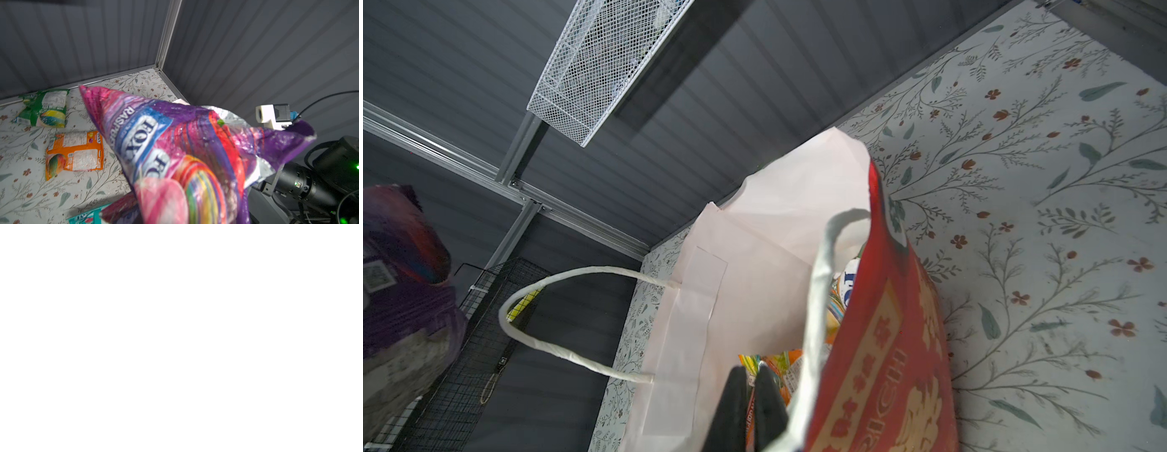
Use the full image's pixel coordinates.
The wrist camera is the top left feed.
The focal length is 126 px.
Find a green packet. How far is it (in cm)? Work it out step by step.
Position in the image: (44, 108)
Opposite edges: (39, 126), (42, 91)
Span in the image = √((42 − 39)² + (126 − 91)²) = 35 px
Real span ≈ 11.3 cm
Depth = focal length × real span ÷ span in the image = 126 × 11.3 ÷ 35 = 40.7 cm
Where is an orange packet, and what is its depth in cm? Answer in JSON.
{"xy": [75, 153], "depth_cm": 38.6}
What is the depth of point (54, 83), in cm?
50.4
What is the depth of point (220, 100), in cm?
61.4
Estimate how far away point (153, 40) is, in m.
0.674
